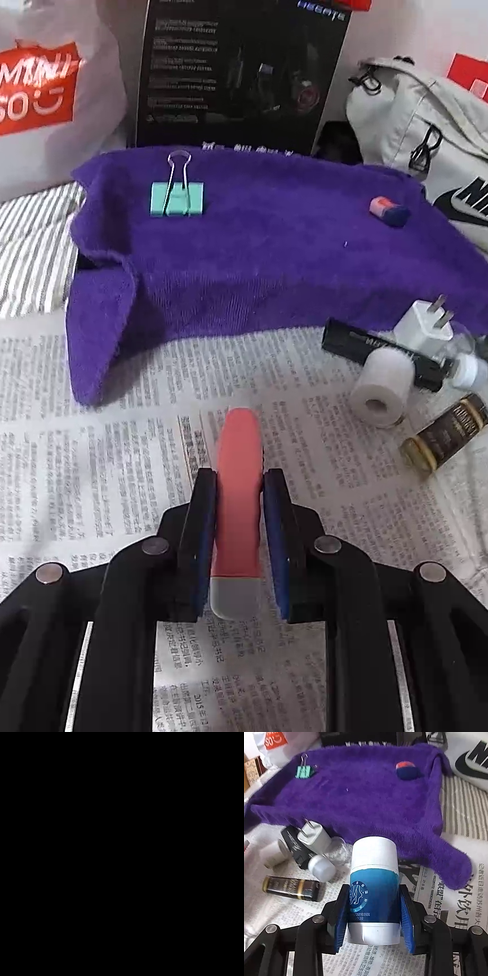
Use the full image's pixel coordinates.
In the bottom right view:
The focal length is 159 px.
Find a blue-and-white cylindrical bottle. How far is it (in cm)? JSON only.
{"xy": [374, 887], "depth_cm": 9.4}
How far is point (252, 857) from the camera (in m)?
0.200
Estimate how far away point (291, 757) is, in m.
0.353
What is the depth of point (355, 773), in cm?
27.0
